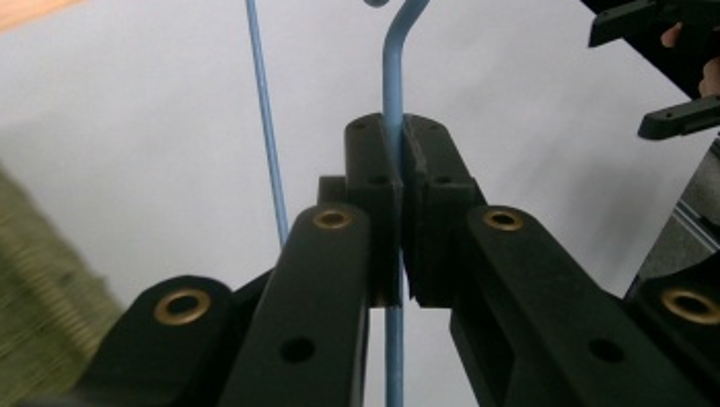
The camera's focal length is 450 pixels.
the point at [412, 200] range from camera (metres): 0.090
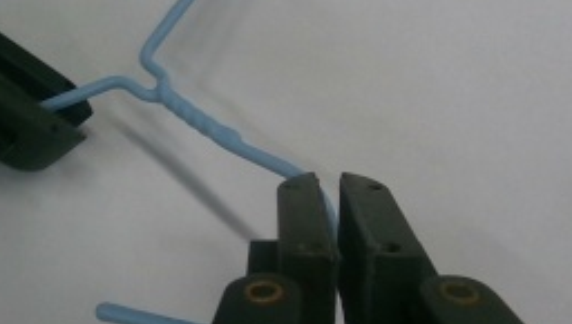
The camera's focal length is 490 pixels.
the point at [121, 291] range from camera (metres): 0.153
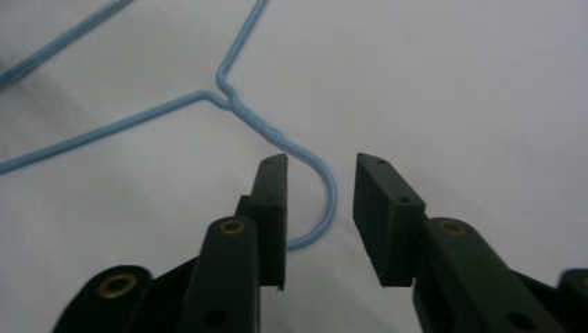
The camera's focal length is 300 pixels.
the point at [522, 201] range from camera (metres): 0.138
